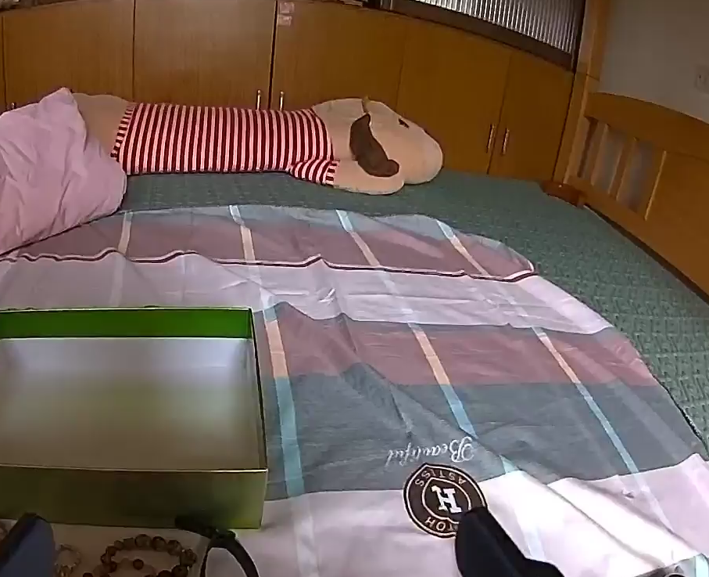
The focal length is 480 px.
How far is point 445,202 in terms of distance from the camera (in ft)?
3.936

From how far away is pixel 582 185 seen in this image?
160.0 cm

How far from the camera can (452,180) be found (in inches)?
55.77

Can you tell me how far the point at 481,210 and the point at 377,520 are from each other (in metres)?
0.994

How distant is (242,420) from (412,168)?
913 mm

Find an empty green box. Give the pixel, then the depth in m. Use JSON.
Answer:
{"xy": [107, 485], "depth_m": 0.271}

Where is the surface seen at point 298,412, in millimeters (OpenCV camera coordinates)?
(-53, 119, 451)

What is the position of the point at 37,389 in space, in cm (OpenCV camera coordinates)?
(-31.8, 9.3, 40.0)

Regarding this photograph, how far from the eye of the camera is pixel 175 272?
0.652 m

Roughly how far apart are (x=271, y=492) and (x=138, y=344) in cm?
20.8

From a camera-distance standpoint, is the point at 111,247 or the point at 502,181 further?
the point at 502,181

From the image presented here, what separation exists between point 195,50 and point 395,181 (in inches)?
25.96

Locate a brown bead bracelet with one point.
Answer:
(139, 571)

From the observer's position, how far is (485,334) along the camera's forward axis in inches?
25.62

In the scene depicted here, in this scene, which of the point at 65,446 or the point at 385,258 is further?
the point at 385,258

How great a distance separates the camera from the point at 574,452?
0.472 m

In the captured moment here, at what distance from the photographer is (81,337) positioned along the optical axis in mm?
427

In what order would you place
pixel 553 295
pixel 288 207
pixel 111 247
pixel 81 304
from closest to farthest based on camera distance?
pixel 81 304, pixel 111 247, pixel 553 295, pixel 288 207

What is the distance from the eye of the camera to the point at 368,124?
1146mm
